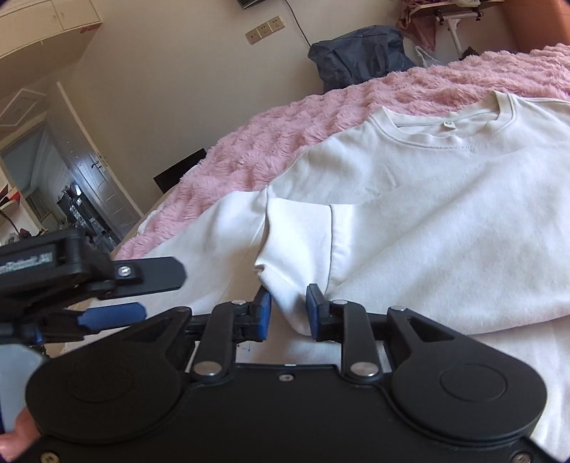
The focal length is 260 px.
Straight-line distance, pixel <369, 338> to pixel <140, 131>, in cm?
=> Straight line: 250.9 cm.
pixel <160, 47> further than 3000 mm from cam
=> No.
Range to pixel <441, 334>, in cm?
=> It's roughly 6.8 cm from the lens.
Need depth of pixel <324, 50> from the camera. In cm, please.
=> Depth: 113.9 cm.
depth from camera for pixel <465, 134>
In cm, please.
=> Roughly 22.2 cm.
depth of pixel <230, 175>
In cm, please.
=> About 46.1 cm from the camera.
